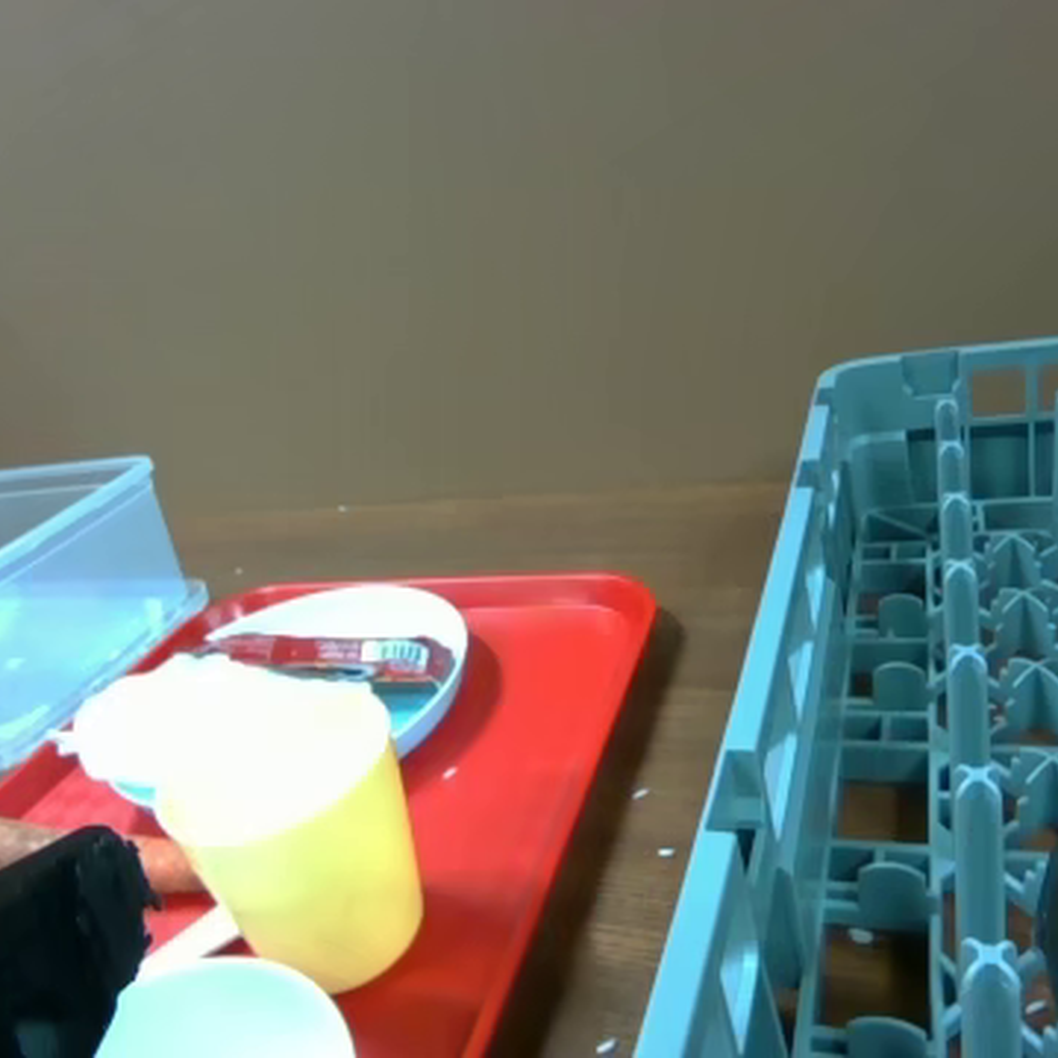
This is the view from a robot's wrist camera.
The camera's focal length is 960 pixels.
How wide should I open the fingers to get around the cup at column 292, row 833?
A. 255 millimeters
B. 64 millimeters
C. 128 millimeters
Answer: B
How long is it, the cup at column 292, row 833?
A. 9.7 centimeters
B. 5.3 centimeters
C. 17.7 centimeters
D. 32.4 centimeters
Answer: A
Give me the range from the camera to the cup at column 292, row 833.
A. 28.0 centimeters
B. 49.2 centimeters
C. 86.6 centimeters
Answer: A
